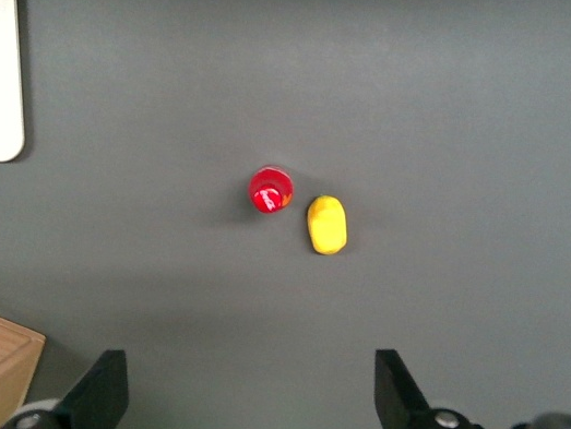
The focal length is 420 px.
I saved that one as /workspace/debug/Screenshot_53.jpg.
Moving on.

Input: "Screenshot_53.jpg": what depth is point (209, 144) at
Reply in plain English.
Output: Estimated at 58.0 centimetres.
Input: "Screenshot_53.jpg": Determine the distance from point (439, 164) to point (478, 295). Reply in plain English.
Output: ~20.3 centimetres
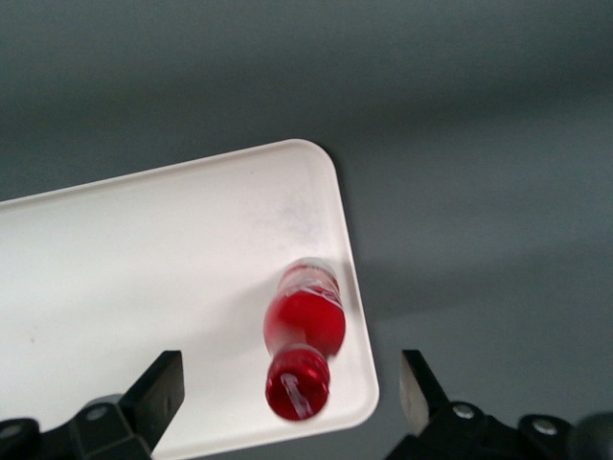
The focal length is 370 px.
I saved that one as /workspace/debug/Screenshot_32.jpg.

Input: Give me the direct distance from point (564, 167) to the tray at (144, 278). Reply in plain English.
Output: My estimate is 39.2 centimetres.
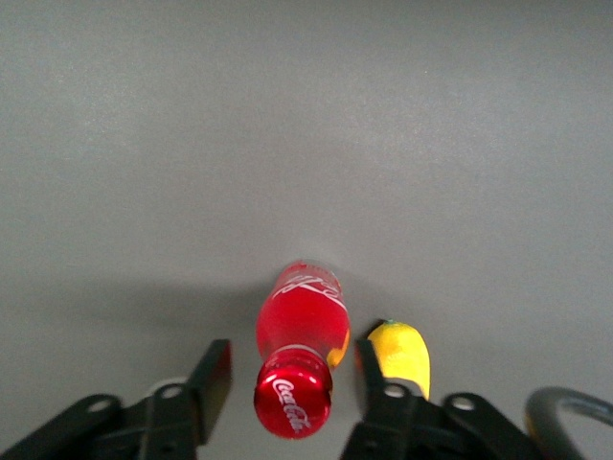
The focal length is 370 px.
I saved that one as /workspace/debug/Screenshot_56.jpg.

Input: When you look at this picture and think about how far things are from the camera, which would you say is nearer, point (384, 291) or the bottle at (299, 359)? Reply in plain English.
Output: That would be the bottle at (299, 359).
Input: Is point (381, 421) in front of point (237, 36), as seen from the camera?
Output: Yes
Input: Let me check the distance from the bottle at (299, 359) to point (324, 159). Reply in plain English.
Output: It comes to 20.5 centimetres.
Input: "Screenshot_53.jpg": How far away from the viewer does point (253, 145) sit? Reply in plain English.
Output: Depth: 58.1 centimetres.
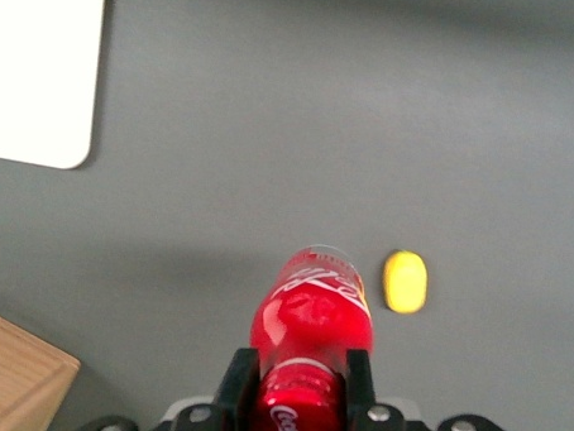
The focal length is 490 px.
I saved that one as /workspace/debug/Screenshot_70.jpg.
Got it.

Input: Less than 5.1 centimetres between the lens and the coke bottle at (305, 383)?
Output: No
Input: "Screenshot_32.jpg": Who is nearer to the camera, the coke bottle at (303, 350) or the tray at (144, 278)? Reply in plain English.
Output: The closer one is the coke bottle.
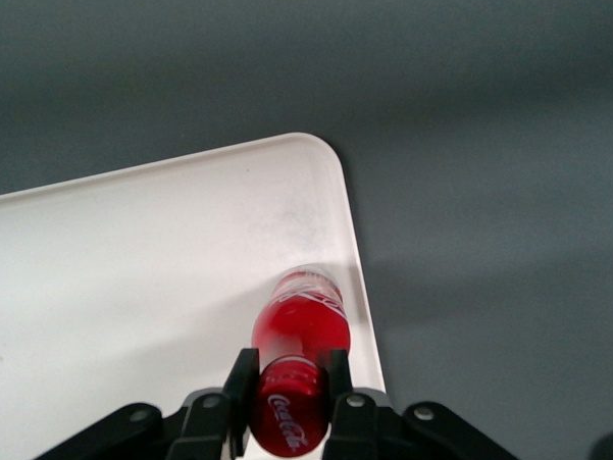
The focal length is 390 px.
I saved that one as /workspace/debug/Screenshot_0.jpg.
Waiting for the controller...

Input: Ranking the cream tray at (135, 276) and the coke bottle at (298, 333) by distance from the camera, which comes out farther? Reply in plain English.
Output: The cream tray is more distant.
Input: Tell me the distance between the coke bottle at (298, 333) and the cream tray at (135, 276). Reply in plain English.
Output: approx 19.2 centimetres
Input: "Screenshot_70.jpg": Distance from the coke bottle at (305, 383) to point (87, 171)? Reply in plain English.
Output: Estimated: 59.0 centimetres.
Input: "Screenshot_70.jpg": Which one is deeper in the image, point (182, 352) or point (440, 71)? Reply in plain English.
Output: It would be point (182, 352).
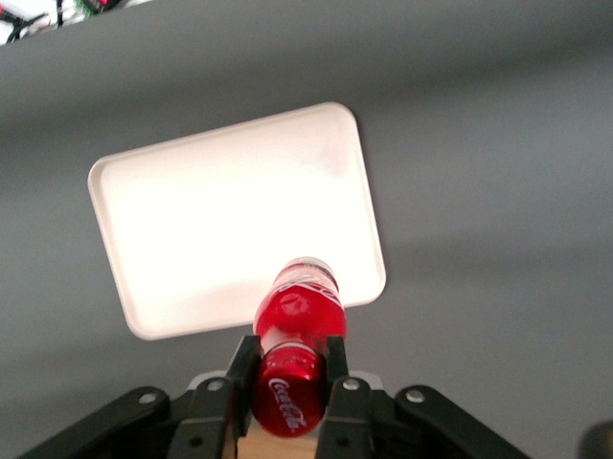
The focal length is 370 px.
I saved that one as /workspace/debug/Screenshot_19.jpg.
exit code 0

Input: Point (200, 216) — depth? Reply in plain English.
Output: Maybe 51.0 centimetres.
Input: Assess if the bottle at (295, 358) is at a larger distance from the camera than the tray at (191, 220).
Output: No
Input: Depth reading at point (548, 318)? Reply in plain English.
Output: Depth: 48.9 centimetres.
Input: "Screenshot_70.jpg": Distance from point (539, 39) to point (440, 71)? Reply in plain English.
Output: It's about 12.7 centimetres.
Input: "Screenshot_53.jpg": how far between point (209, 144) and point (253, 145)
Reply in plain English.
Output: That's roughly 6.2 centimetres.
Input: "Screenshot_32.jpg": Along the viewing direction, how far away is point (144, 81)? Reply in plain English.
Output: Roughly 31.9 centimetres.
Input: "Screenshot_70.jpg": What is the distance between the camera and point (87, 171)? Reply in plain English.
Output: The depth is 64.8 centimetres.
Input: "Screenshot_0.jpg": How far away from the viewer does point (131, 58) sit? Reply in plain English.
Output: Roughly 30.3 centimetres from the viewpoint.
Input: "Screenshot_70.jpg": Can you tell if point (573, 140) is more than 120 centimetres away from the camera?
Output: No
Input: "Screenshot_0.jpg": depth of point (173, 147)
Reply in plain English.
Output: About 30.8 centimetres from the camera.
